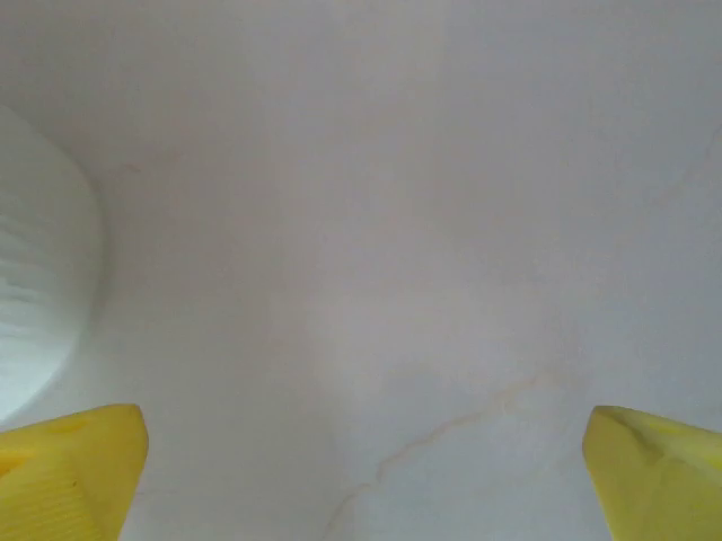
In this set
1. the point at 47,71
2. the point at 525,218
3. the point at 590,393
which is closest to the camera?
the point at 590,393

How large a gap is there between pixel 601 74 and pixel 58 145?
0.376 meters

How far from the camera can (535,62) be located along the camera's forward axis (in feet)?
0.959

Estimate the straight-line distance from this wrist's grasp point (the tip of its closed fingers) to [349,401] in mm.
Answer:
163

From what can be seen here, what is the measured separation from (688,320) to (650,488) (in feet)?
0.708

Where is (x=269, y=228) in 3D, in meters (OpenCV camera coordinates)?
(-0.057, -0.027, 0.283)

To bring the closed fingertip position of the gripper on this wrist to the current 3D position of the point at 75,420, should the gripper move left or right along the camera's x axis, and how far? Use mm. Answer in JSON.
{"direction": "left", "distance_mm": 54}

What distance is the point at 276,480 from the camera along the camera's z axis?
0.246 metres

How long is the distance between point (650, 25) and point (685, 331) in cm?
20.3

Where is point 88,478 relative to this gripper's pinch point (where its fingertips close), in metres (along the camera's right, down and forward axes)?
(-0.049, 0.003, -0.017)

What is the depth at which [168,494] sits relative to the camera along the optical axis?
0.250 m

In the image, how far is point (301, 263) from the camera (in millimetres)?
275

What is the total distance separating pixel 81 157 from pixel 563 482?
368 mm

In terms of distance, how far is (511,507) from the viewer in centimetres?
23.1

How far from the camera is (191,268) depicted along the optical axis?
0.282m

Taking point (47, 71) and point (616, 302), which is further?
point (47, 71)

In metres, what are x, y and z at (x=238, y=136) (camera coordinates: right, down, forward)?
(-0.082, -0.091, 0.301)

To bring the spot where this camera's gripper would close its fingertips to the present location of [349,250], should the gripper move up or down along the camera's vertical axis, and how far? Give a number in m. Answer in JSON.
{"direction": "up", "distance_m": 0.046}

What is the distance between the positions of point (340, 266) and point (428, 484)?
132 millimetres

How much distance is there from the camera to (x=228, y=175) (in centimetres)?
29.5

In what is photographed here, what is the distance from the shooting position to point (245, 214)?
0.941ft

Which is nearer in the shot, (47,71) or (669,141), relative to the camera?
(669,141)

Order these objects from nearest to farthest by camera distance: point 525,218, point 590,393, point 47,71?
point 590,393, point 525,218, point 47,71

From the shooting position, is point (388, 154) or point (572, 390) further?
point (388, 154)

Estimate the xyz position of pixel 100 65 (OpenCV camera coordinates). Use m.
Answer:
(-0.193, -0.153, 0.329)

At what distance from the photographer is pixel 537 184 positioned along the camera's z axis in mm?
271

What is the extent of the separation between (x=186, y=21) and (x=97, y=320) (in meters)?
0.228
